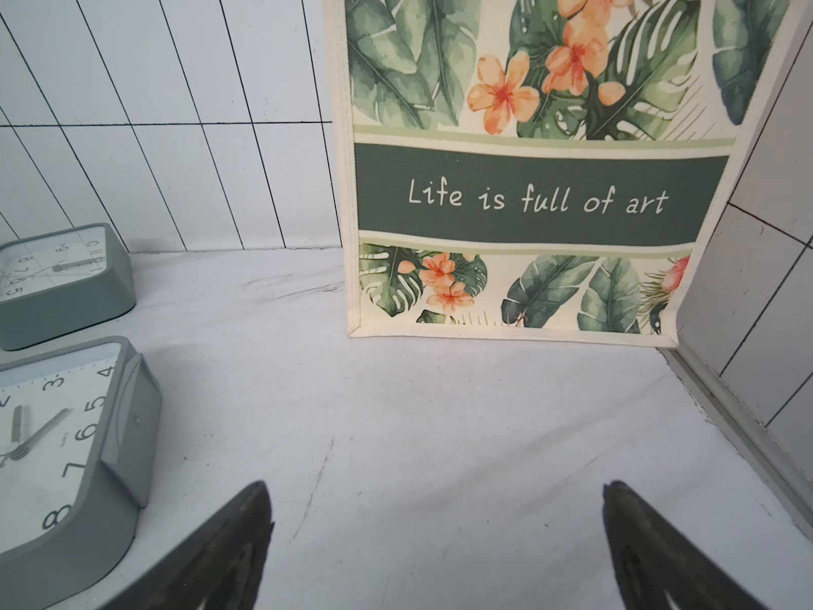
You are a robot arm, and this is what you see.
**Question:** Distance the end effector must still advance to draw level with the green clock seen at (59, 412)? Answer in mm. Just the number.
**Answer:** 98

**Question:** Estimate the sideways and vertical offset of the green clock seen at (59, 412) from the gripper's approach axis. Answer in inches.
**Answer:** 9.4 to the left / 2.5 down

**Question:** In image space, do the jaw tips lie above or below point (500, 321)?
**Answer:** below

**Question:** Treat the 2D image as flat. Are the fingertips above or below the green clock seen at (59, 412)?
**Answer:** below

